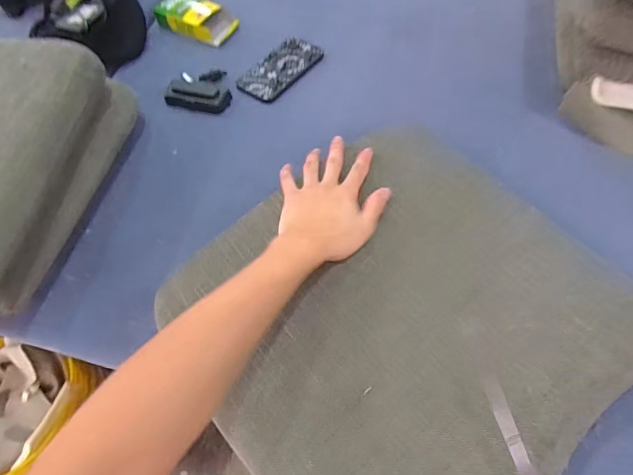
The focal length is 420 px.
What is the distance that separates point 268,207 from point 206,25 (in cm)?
47.2

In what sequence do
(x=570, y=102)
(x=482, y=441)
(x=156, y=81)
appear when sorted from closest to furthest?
1. (x=482, y=441)
2. (x=570, y=102)
3. (x=156, y=81)

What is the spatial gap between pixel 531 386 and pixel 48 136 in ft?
1.968

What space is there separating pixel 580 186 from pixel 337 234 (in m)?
0.400

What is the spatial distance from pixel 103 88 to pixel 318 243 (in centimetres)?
39.5

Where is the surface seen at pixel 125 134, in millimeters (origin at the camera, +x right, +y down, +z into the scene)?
(-285, -153, 631)

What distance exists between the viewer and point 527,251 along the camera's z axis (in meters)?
0.479

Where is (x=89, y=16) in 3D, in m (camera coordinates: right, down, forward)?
(-0.389, -0.380, 0.729)

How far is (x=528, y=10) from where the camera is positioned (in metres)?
0.792

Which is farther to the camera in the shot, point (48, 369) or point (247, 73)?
point (48, 369)

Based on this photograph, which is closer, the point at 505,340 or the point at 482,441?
the point at 482,441

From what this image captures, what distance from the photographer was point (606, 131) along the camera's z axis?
1.996ft

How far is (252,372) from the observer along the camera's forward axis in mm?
421

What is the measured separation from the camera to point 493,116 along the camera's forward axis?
2.249 ft

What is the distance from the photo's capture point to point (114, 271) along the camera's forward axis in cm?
54.5

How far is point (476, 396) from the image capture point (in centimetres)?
39.6

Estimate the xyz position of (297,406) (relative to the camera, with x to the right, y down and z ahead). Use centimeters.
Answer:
(-1.8, 16.3, 40.5)

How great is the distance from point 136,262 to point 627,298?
0.585 metres

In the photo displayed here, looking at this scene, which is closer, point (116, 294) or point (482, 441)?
point (482, 441)

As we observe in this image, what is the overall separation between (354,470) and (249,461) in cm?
9.8

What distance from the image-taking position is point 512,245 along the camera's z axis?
1.587 feet

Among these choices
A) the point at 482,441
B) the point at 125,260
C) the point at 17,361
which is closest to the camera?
the point at 482,441

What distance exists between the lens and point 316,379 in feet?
1.365
